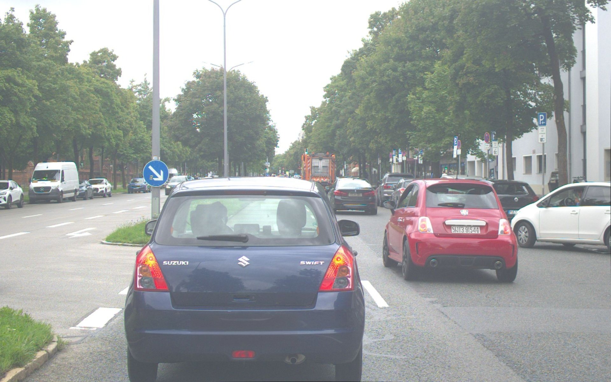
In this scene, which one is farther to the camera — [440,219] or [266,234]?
[440,219]

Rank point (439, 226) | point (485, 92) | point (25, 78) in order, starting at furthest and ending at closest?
point (25, 78)
point (485, 92)
point (439, 226)

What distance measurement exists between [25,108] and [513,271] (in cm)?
4615

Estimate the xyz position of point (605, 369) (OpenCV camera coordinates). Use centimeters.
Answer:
(242, 145, 874)

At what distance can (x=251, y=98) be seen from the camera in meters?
74.5

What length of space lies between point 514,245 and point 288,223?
776 centimetres

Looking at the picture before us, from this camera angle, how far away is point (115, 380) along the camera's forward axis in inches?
285

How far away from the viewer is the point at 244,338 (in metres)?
7.09

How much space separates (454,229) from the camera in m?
14.7

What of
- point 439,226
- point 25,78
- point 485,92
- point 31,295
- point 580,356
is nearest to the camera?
point 580,356

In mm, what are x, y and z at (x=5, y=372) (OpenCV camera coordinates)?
(-2055, 1268, 7509)

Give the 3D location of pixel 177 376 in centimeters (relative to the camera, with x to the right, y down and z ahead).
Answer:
(-84, 126, 728)

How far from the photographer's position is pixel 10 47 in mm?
57903

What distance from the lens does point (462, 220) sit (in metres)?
14.8

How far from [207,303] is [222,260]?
0.30 meters

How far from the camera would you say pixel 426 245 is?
48.8 feet

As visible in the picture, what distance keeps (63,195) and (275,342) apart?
6263cm

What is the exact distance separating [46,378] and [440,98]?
44.6 meters

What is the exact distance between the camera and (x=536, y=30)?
3097 centimetres

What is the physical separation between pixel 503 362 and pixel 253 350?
2.87 metres

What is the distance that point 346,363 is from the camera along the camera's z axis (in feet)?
23.4

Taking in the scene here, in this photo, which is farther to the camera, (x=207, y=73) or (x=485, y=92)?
(x=207, y=73)

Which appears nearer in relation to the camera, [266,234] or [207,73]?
[266,234]
